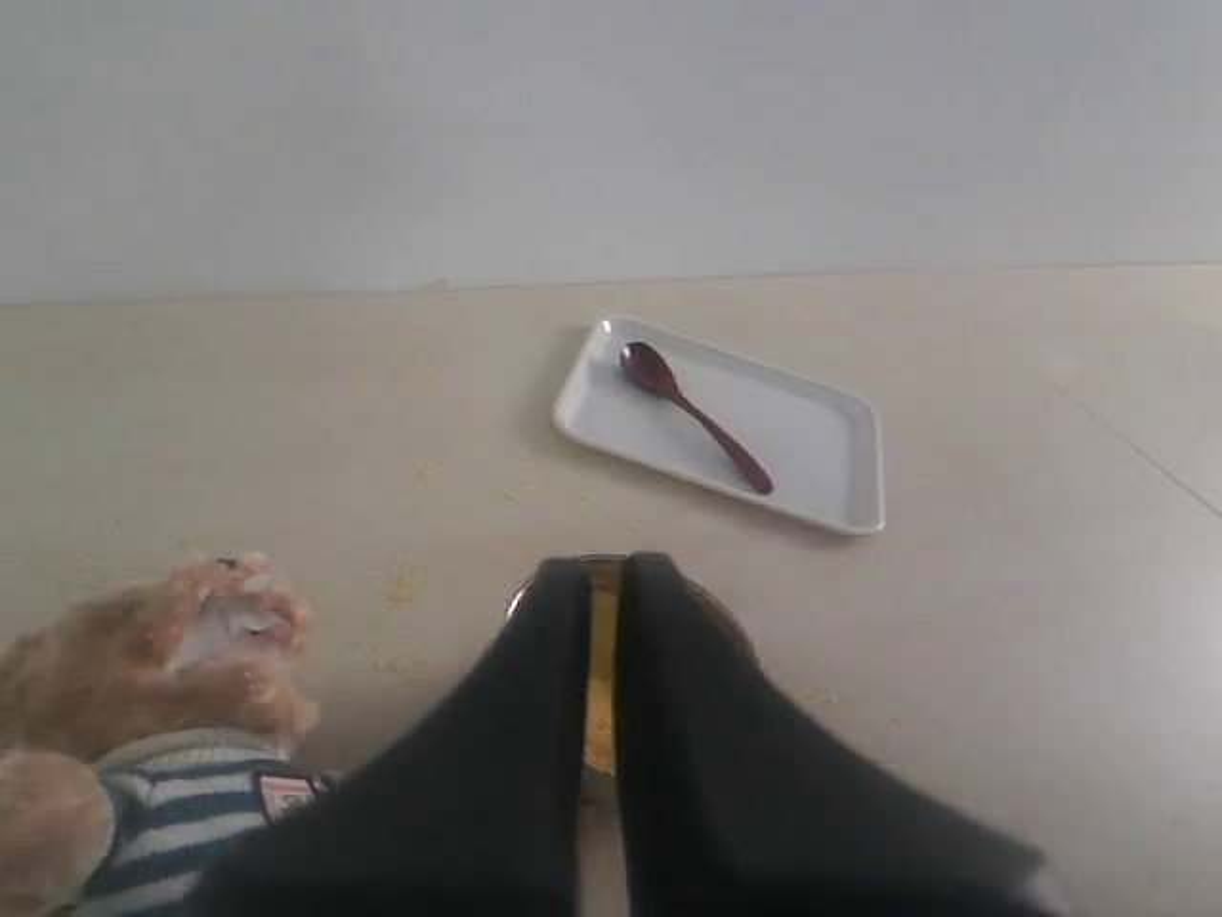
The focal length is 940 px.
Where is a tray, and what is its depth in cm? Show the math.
Position in the image: (816, 438)
Edges: (573, 369), (881, 476)
Span in the image = √((881 − 573)² + (476 − 369)²) = 326 px
True span ≈ 26.7 cm
Depth = focal length × true span ÷ span in the image = 940 × 26.7 ÷ 326 = 77.0 cm
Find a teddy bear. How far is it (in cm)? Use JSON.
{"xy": [155, 711], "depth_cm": 36.9}
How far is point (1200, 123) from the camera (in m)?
1.179
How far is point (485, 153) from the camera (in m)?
0.780
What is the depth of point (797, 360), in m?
0.897
